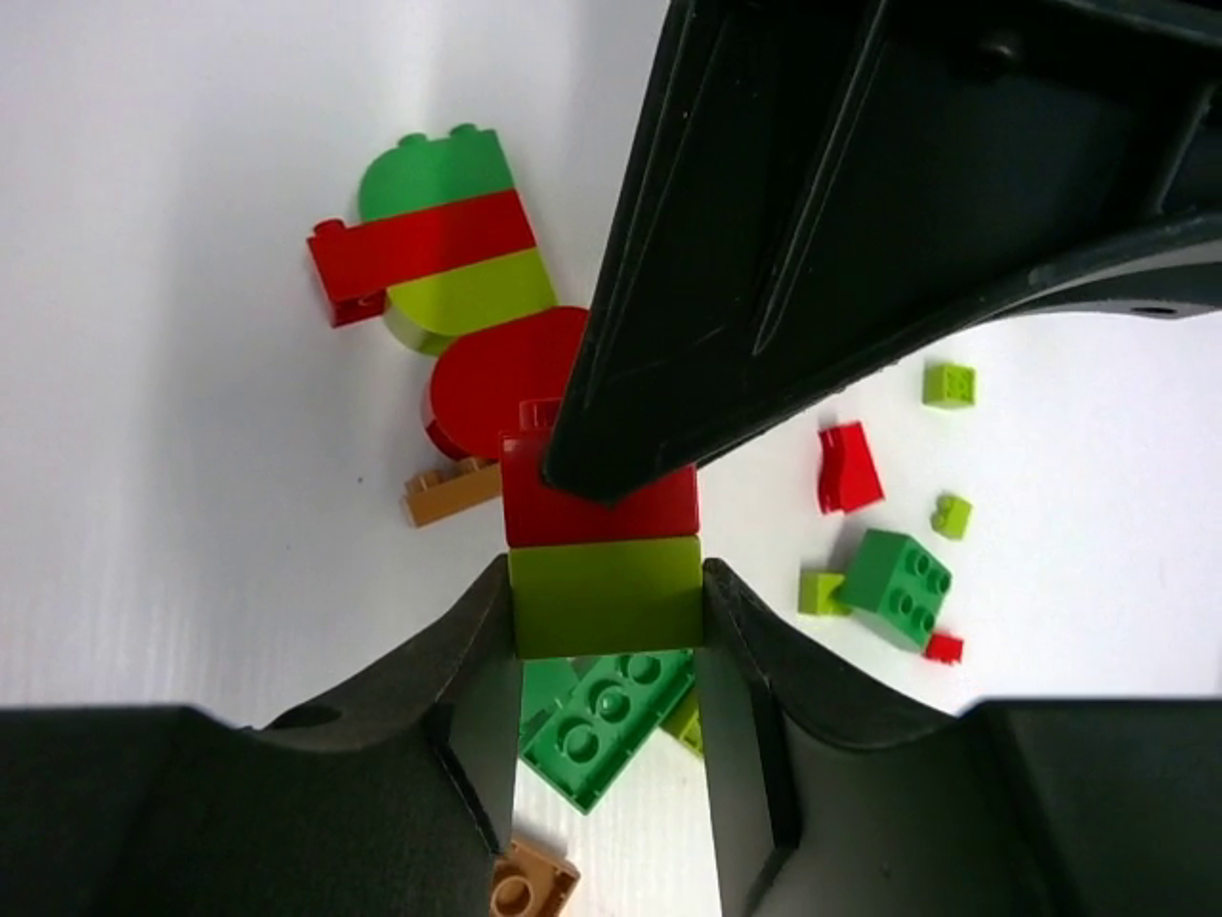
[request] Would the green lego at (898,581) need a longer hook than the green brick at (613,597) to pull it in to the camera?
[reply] Yes
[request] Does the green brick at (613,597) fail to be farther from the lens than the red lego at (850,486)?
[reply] Yes
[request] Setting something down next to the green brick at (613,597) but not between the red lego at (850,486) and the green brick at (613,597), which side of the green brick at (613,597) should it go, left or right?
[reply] Left
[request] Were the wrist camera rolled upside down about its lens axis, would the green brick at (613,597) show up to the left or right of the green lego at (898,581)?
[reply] Right
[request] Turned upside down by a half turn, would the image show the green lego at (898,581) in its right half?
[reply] No
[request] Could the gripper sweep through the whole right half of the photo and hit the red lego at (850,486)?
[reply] Yes
